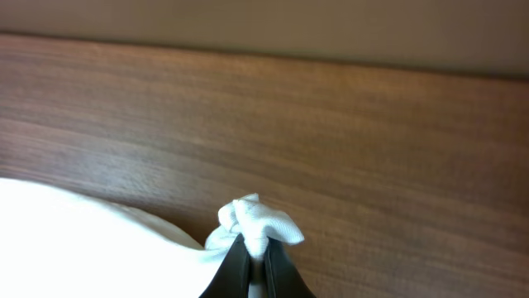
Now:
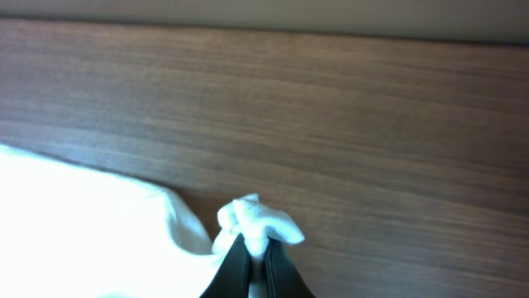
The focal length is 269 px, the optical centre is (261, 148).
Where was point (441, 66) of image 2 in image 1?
[500, 104]
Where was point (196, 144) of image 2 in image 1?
[241, 166]
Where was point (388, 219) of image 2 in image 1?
[436, 262]
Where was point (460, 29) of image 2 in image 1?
[524, 67]
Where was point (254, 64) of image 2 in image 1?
[302, 93]
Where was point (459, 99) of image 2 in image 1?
[521, 140]
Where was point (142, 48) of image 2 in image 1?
[197, 72]
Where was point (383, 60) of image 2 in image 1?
[435, 95]
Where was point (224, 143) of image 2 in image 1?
[269, 168]
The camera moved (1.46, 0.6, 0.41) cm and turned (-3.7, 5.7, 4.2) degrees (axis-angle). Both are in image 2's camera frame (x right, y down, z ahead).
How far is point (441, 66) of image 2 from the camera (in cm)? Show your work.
Same point in image 1: (500, 104)
Lens distortion: small
Corrected for the turn = (500, 104) rotated by (3.7, -5.7, -4.2) degrees = (455, 75)
Disparity in x = 455 - 441 = 14 px
Pixels from centre = 455 - 261 = 194 px
Depth = (focal length * move right - pixels from centre * move ahead) / disparity = (269 * 1.46 - 194 * 0.41) / 14 = (392.74 - 79.54) / 14 = 313.2 / 14 = 22.4 cm
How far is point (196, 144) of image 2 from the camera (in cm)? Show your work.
Same point in image 1: (241, 166)
Lens distortion: small
Corrected for the turn = (241, 166) rotated by (3.7, -5.7, -4.2) degrees = (215, 151)
Disparity in x = 215 - 196 = 19 px
Pixels from centre = 215 - 261 = -46 px
Depth = (focal length * move right - pixels from centre * move ahead) / disparity = (269 * 1.46 - (-46) * 0.41) / 19 = (392.74 - (-18.86)) / 19 = 411.6 / 19 = 21.7 cm
